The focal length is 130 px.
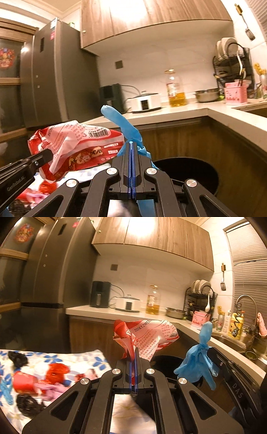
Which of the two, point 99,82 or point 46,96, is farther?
point 99,82

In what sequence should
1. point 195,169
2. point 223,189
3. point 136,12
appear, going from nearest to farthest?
point 195,169, point 223,189, point 136,12

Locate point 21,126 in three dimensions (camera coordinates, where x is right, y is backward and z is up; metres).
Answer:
(-1.287, -1.043, -0.188)

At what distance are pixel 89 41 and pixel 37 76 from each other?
1.944 feet

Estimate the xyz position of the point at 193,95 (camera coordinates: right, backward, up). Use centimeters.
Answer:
(61.5, -120.7, 13.9)

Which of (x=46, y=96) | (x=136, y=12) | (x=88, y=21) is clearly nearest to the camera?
(x=46, y=96)

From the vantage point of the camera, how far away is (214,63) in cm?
109.8

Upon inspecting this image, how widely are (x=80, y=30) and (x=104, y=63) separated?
495 mm

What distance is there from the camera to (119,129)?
86.0 centimetres

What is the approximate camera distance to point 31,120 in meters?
0.96

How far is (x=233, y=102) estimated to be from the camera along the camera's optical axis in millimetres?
578

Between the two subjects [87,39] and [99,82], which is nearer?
[87,39]

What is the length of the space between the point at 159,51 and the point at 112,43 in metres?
0.49

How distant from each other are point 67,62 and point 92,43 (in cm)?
31.6

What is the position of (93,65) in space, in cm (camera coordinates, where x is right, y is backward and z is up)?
(-44.7, -136.6, 50.0)

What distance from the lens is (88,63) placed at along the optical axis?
126.1 cm

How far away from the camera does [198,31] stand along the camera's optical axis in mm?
1029

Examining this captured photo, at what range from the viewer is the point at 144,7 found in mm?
906

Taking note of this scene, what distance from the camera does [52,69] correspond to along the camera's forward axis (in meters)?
0.81

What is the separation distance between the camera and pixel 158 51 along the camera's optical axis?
1264mm

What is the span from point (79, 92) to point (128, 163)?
3.628 feet

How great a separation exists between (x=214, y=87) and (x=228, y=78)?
0.744ft
